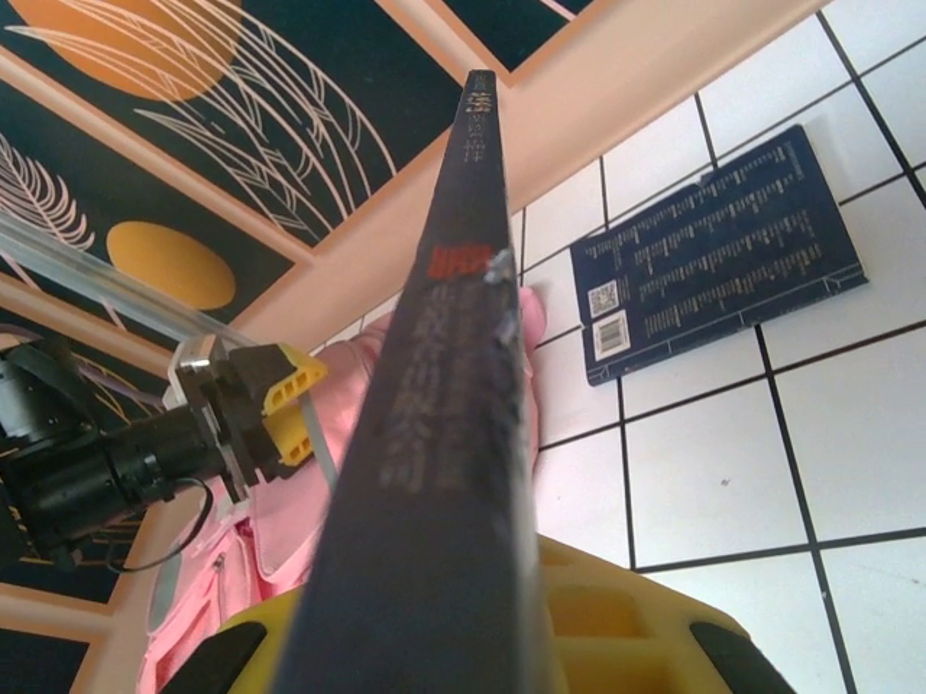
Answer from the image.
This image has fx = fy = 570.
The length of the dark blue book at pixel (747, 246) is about 18.4 cm.
